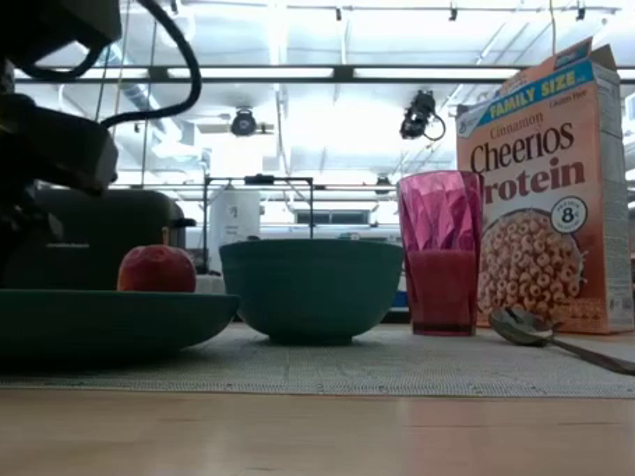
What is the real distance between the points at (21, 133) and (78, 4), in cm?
7.4
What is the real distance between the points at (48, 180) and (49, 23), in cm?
9.5
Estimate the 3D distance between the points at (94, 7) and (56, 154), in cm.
8.1
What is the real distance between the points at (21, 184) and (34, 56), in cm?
7.7
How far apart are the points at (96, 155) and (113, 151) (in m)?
0.029
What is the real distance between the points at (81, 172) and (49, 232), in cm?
8.2
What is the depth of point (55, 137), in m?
0.252
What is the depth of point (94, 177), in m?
0.263
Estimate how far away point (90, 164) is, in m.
0.257
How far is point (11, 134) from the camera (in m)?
0.246
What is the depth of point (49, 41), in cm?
25.3
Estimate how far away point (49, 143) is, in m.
0.251
